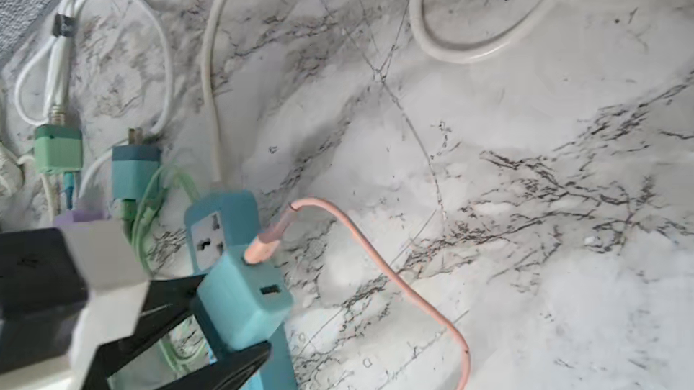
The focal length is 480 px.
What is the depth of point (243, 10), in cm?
38.2
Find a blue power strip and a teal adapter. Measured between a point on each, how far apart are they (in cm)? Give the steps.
Blue power strip: at (221, 224), depth ≈ 34.3 cm
Teal adapter: at (250, 310), depth ≈ 24.5 cm
Offset in the image plane ≈ 5.1 cm
Depth offset = 34.3 - 24.5 = 9.8 cm
Total distance = √(offset in the image plane² + depth offset²) = √(5.1² + 9.8²) = 11.0 cm
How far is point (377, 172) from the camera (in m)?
0.300
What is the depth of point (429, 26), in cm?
28.1
